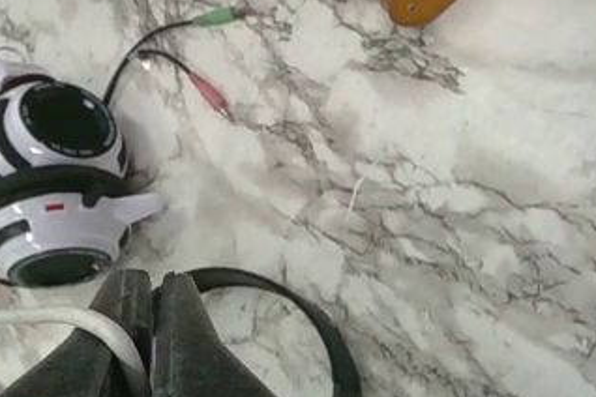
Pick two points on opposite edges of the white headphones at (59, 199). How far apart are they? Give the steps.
Real size ≈ 13.4 cm
Endpoints: (59, 81), (59, 285)
Size in pixels = 285 - 81 = 204 px
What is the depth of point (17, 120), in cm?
51.2
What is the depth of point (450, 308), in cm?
38.5
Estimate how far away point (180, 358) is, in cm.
9.8
